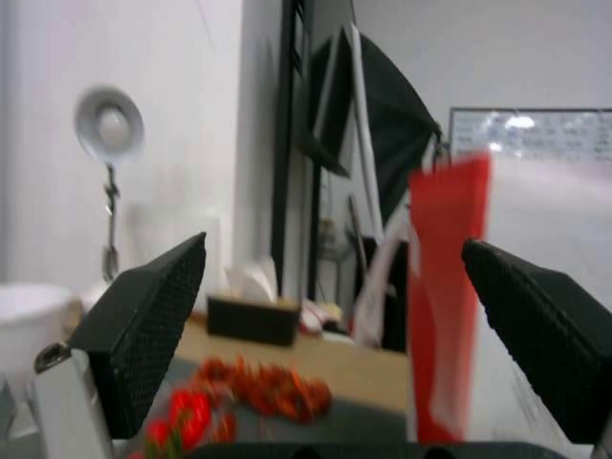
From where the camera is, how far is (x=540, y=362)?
84 millimetres

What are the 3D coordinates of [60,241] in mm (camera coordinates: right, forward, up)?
(-856, 1068, -31)

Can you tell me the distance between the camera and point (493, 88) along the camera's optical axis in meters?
2.354

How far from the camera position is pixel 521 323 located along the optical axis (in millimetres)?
91

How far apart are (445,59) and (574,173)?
2.709 meters

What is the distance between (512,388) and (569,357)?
0.124m

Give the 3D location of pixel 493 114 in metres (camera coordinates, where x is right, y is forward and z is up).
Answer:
(1.339, 2.239, 0.623)

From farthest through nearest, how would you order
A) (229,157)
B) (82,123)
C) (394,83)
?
(394,83) > (229,157) > (82,123)

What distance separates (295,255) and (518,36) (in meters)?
2.239

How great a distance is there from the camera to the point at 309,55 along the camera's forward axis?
97.0 cm

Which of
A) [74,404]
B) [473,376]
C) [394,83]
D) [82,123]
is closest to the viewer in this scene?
[74,404]

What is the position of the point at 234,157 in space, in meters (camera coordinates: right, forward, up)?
(-0.207, 0.875, 0.151)

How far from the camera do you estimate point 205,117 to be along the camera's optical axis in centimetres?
89.1

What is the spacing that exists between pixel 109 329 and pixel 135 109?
70.3 centimetres

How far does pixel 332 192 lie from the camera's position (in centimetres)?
248.7

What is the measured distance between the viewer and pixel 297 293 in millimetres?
1380

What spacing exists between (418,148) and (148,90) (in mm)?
1045

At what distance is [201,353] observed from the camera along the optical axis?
2.309ft

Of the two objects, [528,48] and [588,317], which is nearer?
[588,317]

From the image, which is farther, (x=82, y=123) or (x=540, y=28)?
(x=540, y=28)

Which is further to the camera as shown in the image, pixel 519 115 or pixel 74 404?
pixel 519 115

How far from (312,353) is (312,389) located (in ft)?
0.733

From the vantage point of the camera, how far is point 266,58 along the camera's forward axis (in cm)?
98.3
